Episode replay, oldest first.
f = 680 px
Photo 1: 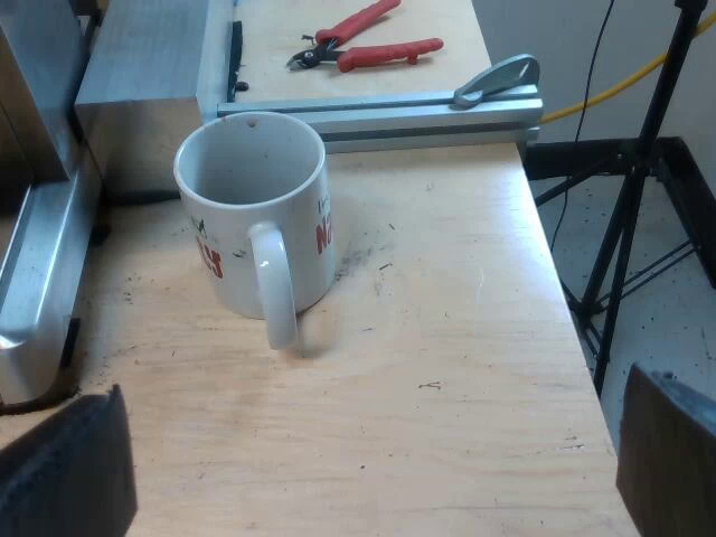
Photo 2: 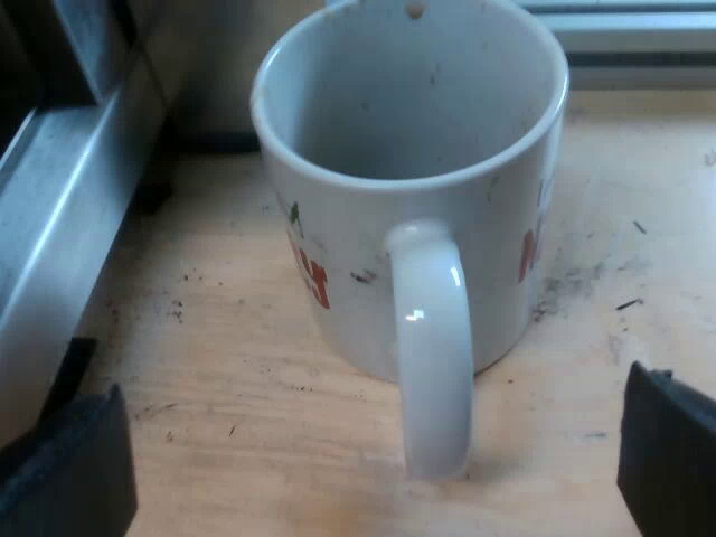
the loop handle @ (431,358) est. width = 0.017 meters
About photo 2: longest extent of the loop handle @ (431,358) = 0.066 meters
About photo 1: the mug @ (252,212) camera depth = 0.358 meters
